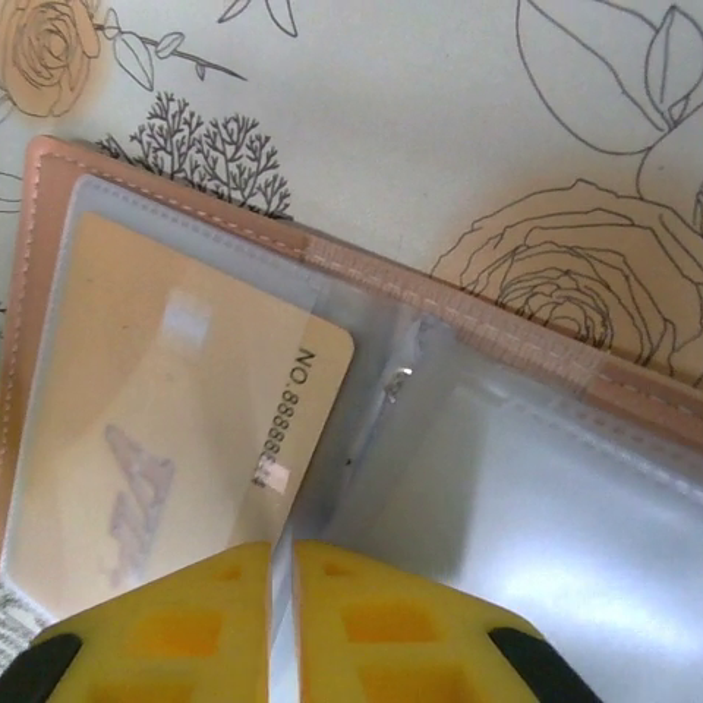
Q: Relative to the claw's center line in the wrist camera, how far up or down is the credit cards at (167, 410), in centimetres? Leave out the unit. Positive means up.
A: +2
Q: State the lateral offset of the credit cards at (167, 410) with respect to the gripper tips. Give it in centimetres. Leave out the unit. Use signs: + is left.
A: +2
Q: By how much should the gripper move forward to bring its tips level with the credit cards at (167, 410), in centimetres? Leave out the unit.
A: 2
